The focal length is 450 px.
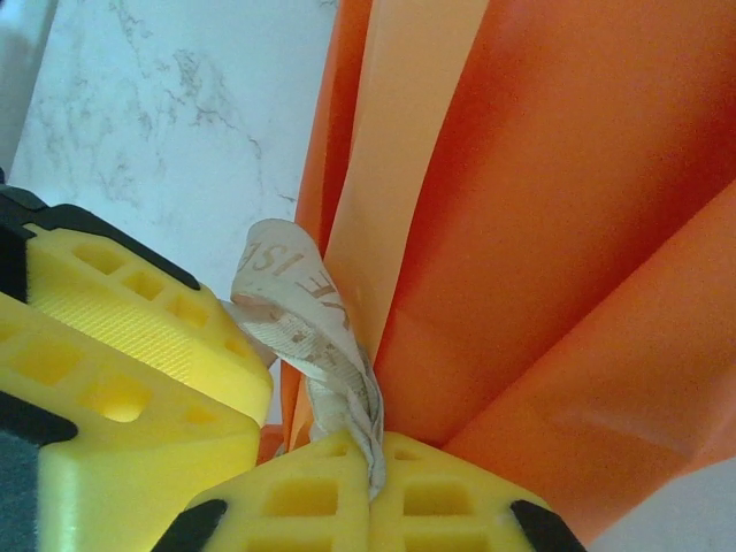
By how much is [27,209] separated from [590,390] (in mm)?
137

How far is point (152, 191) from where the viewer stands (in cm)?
30.2

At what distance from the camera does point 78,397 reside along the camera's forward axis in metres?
0.073

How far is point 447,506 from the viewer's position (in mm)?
72

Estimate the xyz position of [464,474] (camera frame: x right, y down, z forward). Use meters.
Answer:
(0.015, 0.031, 0.072)

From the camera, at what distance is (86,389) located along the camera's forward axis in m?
0.074

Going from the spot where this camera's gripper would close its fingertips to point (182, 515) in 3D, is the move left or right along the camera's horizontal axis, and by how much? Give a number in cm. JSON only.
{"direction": "left", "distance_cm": 2.6}

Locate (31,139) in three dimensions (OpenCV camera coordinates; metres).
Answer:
(-0.357, -0.149, 0.477)

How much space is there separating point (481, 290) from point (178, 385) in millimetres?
76

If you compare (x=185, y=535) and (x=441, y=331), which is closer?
(x=185, y=535)

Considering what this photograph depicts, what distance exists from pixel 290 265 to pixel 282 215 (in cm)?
11.9

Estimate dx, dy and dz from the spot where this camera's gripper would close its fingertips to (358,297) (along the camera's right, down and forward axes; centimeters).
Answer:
(-0.3, -3.2, 1.9)

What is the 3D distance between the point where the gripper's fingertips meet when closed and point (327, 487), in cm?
2.3

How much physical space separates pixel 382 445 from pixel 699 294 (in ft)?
0.237

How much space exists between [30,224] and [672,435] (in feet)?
0.495

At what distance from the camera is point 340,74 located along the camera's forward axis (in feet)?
0.444

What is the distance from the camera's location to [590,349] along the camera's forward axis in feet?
0.334

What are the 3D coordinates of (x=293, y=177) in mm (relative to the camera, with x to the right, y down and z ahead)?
(-35, -49, 216)

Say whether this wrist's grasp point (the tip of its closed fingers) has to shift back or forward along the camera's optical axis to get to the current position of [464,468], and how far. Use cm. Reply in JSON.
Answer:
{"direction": "back", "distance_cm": 2.0}

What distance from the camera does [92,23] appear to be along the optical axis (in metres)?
0.397

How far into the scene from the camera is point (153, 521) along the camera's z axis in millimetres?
74

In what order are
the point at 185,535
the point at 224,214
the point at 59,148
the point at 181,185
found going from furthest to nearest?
the point at 59,148, the point at 181,185, the point at 224,214, the point at 185,535

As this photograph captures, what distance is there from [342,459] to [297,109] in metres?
0.184

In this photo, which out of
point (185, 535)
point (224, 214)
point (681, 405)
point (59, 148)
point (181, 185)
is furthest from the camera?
point (59, 148)

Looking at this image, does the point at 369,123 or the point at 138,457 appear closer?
the point at 138,457

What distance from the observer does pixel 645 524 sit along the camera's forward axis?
0.390ft
